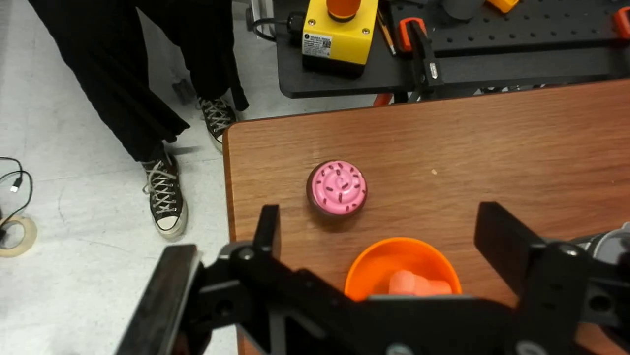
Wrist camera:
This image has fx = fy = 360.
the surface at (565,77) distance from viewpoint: 43.4 centimetres.
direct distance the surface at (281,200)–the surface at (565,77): 37.6 centimetres.
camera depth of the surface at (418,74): 40.0 centimetres.
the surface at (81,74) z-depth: 75.5 centimetres.
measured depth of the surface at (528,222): 32.6 centimetres.
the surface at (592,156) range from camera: 35.0 centimetres.
